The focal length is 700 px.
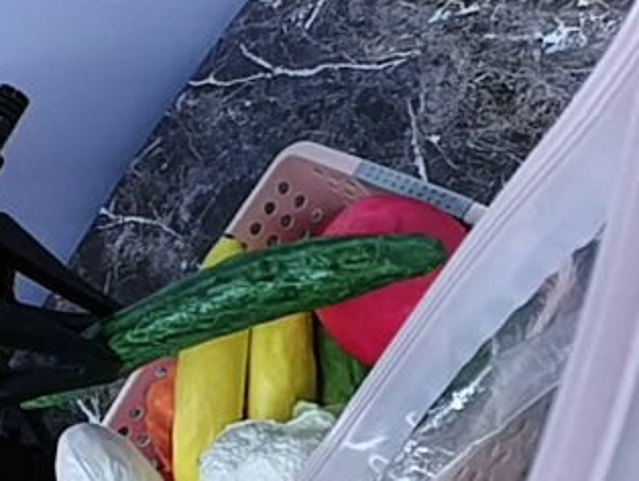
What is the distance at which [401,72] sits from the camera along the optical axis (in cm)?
52.2

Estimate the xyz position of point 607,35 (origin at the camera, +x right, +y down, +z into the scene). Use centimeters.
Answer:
(18.8, -13.7, 42.1)

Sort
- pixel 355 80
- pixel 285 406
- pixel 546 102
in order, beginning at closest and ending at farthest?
pixel 285 406, pixel 546 102, pixel 355 80

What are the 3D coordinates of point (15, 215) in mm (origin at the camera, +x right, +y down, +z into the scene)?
(-314, -29, 676)

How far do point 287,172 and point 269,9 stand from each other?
34.1cm

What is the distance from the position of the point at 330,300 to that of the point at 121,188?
491 mm

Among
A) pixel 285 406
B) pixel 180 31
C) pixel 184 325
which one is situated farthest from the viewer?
pixel 180 31

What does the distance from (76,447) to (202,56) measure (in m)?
0.541

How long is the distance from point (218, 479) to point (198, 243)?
1.024 feet

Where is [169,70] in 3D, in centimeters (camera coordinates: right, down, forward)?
(-16.5, -18.8, 74.5)

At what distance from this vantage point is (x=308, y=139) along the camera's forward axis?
21.60 inches

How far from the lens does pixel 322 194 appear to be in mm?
430

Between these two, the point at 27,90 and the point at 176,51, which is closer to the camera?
the point at 27,90

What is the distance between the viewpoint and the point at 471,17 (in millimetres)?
507

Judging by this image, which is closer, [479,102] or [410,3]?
[479,102]

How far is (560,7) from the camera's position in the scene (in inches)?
17.98

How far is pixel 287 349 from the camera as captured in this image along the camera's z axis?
0.337 meters

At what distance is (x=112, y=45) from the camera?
69.6 cm

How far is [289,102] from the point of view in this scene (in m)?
0.589

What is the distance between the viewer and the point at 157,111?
749 mm

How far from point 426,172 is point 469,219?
0.499 ft

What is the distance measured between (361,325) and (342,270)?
5.1 cm

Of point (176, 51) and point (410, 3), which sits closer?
point (410, 3)
